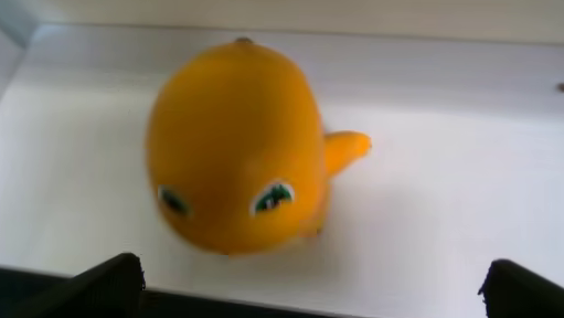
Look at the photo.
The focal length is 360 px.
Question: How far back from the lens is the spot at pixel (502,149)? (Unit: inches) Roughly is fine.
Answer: 9in.

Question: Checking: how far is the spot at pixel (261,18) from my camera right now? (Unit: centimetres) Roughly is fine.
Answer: 27cm.

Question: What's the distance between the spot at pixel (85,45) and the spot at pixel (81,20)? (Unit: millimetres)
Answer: 22mm.

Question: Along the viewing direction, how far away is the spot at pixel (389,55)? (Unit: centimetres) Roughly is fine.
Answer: 26cm.

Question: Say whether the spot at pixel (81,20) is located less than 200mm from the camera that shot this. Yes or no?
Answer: No.

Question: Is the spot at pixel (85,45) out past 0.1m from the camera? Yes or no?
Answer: Yes.

